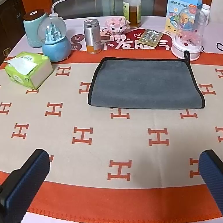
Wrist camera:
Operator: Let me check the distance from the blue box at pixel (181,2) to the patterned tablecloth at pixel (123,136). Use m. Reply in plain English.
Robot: They're about 0.528 meters apart.
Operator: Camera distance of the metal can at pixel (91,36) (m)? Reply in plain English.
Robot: The depth is 0.545 meters.
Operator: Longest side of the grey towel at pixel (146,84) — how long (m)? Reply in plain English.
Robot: around 0.300 meters
